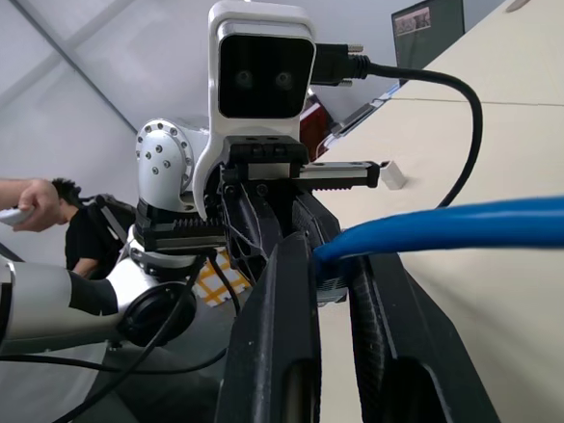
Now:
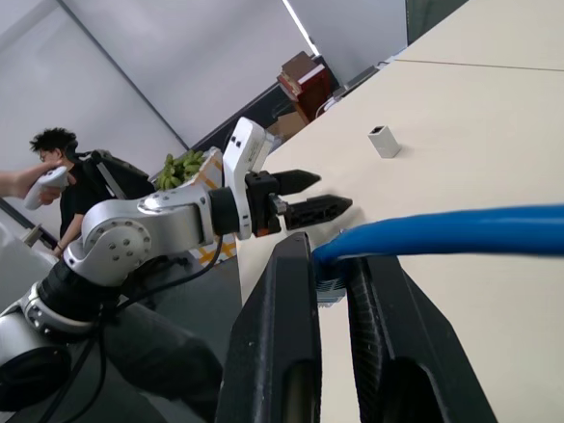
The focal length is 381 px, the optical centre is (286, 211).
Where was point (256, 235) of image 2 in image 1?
hidden
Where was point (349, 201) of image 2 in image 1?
hidden
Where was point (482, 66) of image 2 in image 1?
hidden
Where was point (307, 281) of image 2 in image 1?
on the gripper
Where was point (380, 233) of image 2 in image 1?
on the gripper
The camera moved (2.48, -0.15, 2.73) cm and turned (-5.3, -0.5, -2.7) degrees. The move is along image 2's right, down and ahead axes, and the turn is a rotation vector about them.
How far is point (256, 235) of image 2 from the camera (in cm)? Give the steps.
Same point in image 1: hidden, so can't triangulate
Estimated depth: about 38.6 cm
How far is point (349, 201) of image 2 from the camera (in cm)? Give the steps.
Same point in image 1: hidden, so can't triangulate
Estimated depth: about 37.7 cm
